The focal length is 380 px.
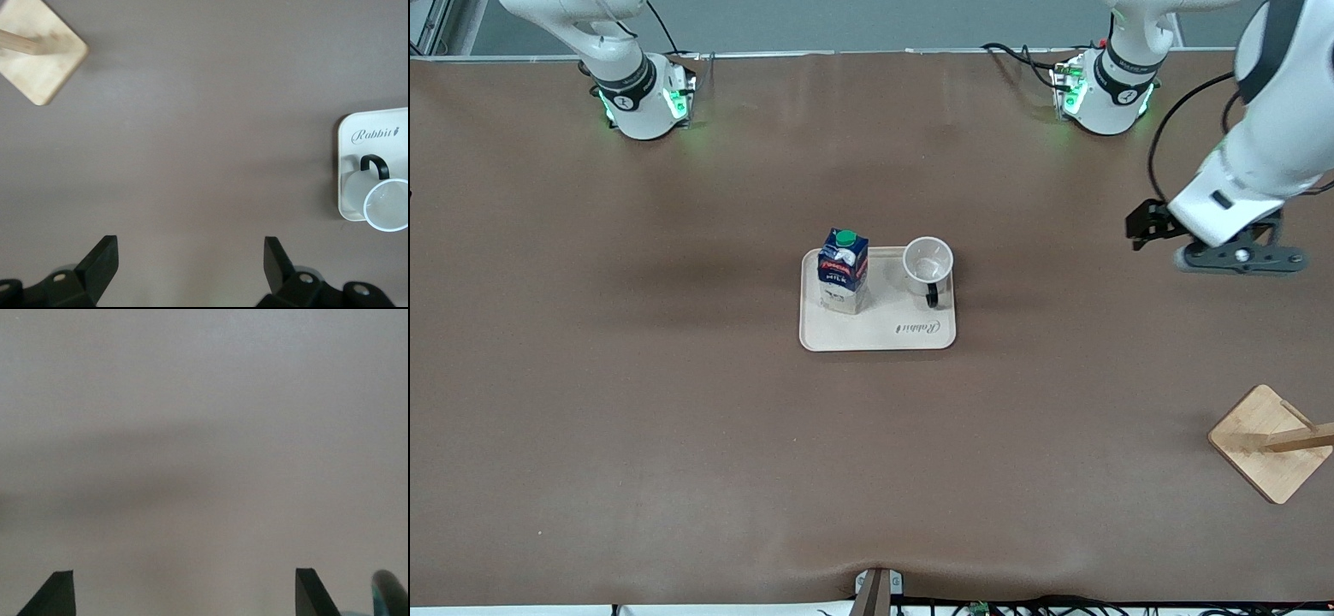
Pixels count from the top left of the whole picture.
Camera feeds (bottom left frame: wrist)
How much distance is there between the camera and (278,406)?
2.044 feet

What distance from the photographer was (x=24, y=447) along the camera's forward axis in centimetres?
65.0

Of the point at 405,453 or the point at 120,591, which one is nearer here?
the point at 405,453

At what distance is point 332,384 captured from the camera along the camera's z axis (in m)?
0.612

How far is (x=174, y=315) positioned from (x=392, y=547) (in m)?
0.560

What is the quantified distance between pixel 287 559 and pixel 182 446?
0.921 ft

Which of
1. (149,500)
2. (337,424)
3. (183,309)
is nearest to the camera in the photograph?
(183,309)

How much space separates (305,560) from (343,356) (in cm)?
36.5

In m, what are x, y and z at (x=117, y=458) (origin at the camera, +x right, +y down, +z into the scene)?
(-0.149, -0.008, 0.651)

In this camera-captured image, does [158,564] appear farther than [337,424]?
Yes

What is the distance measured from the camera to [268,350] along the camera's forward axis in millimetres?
601

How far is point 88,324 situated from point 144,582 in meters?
0.465

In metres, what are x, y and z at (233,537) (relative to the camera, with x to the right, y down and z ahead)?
(0.054, 0.134, 0.683)

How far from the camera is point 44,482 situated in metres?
0.665

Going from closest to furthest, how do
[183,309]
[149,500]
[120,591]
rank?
[183,309]
[149,500]
[120,591]

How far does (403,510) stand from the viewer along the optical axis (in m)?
0.664

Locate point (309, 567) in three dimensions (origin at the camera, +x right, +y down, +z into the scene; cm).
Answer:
(19.3, 19.0, 69.5)

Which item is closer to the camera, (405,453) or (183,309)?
(183,309)

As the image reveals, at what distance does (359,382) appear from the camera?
0.610m

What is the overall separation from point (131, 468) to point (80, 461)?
8.8 cm

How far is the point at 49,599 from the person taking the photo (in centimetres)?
13.0

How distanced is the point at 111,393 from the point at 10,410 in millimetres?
178

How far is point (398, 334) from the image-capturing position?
1.933 ft
